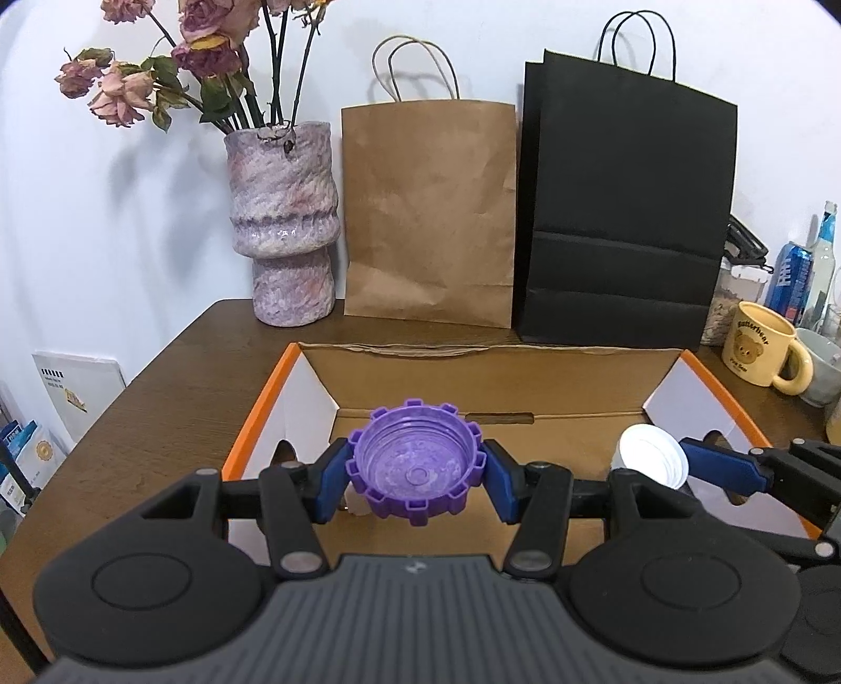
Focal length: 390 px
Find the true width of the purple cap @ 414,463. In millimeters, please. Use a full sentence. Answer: Width-wise, the purple cap @ 414,463 comes in at 49 millimeters.
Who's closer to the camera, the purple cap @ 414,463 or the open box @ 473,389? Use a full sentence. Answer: Of the purple cap @ 414,463 and the open box @ 473,389, the lower depth value goes to the purple cap.
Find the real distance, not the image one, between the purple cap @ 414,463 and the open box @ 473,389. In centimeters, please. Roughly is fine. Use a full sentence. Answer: As the crow flies, the purple cap @ 414,463 to the open box @ 473,389 is 17 centimeters.
